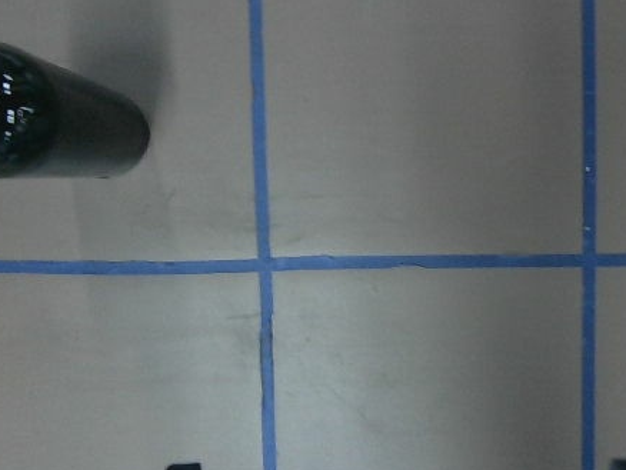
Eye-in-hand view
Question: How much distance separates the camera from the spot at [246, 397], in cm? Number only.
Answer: 50.7

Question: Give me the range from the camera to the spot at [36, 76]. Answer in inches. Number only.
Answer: 13.8

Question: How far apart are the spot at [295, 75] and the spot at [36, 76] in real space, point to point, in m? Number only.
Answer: 0.192

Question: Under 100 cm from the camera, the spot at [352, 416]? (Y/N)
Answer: Y.

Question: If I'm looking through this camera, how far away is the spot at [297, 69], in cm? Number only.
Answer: 48.7

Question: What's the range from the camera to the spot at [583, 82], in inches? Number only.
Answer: 18.4

